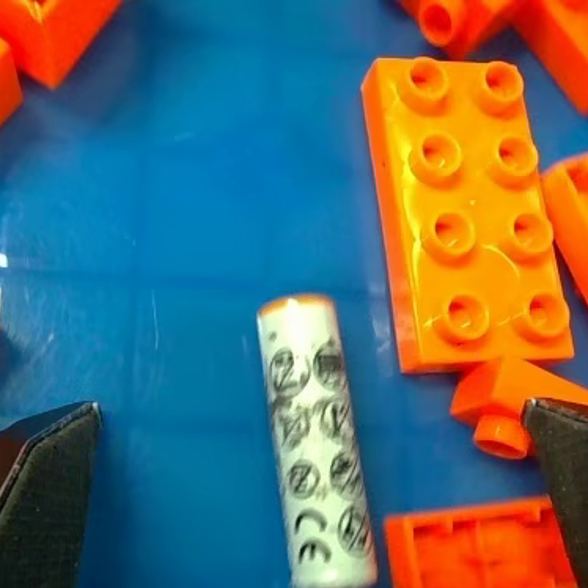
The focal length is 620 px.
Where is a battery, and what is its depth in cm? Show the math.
Pixel: (330, 546)
Edges: (275, 449), (356, 438)
Apparent span = √((356 - 275)² + (449 - 438)²) = 82 px
Actual span ≈ 1.4 cm
Distance = focal length · actual span / apparent span = 620 · 1.4 / 82 = 10.6 cm
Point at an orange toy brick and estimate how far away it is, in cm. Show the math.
Pixel: (474, 282)
Edges: (383, 221), (542, 199)
Apparent span = √((542 - 383)² + (221 - 199)²) = 161 px
Actual span ≈ 3.1 cm
Distance = focal length · actual span / apparent span = 620 · 3.1 / 161 = 11.9 cm
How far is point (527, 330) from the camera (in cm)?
11.1
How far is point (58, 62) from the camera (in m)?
0.11
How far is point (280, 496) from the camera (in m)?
0.11
